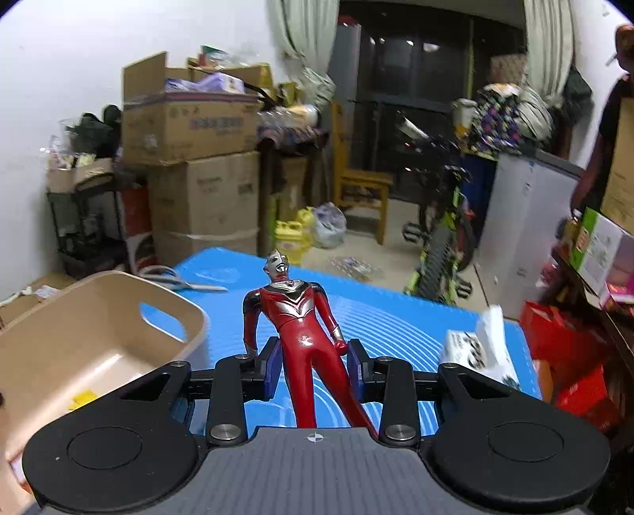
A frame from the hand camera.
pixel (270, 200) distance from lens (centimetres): 136.6
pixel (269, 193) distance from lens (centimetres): 133.8
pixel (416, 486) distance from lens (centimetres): 4.1
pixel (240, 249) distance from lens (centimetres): 126.6
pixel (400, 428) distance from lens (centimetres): 6.0
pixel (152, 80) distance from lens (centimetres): 65.7
